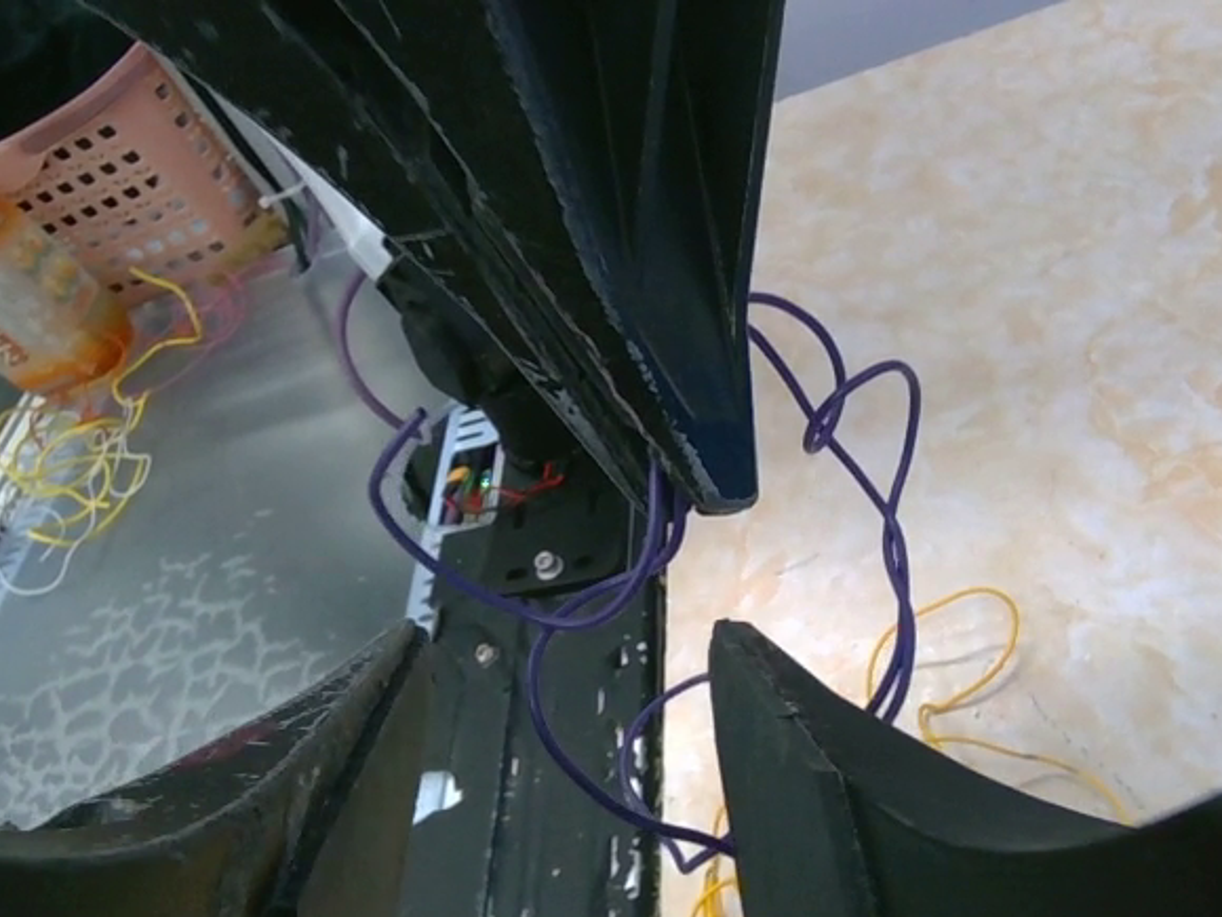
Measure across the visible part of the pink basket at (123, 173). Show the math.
Physical size ~ 15.5 cm
Opposite edges: (39, 123), (146, 300)
Apparent size = sqrt((146 - 39)**2 + (300 - 123)**2) = 207 px
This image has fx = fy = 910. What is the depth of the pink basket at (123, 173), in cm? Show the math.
Depth = focal length * physical size / apparent size = 910 * 15.5 / 207 = 68.1 cm
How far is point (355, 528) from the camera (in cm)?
51.1
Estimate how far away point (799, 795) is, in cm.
8.6
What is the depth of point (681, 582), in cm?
40.8
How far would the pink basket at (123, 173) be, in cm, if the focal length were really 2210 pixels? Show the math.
Depth = focal length * physical size / apparent size = 2210 * 15.5 / 207 = 165.5 cm
